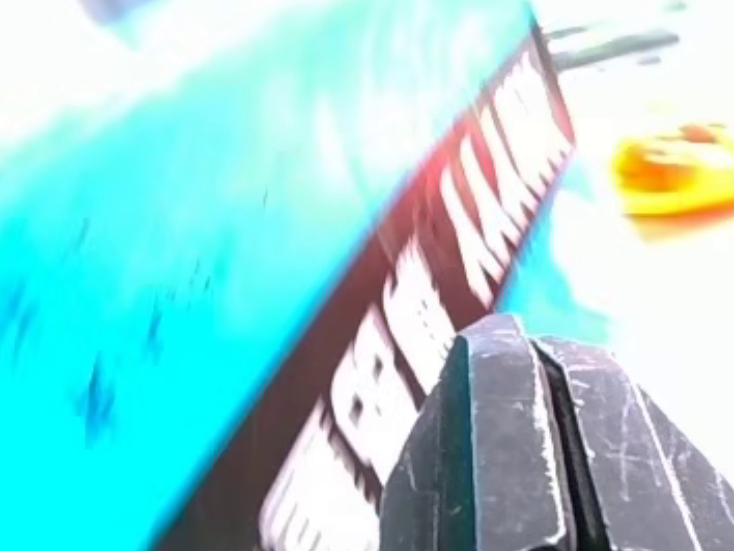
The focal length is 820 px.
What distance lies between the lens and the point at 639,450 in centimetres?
6.8

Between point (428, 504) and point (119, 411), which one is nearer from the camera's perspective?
point (428, 504)

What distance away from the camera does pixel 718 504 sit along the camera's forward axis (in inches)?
2.51

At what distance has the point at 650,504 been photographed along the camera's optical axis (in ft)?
0.206

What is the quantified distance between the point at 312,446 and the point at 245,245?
0.115 feet

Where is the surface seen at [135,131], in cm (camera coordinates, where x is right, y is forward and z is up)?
(-3.3, 12.6, 2.1)

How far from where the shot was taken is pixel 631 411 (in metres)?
0.073

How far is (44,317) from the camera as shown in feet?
0.356

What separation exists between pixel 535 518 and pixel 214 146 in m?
0.093

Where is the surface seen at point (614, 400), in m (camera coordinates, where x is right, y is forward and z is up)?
(0.023, 0.074, -0.012)

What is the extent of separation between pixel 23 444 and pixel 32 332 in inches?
0.54

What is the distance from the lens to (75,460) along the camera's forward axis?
10.7 centimetres

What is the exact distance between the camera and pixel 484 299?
194mm

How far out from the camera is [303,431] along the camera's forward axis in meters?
0.139

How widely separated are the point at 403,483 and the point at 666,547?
0.91 inches

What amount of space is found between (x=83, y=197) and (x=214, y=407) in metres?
0.035

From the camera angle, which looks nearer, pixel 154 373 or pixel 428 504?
pixel 428 504

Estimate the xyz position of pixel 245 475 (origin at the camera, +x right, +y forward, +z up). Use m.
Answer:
(-0.018, 0.127, -0.031)

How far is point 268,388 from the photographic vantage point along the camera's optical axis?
0.443ft
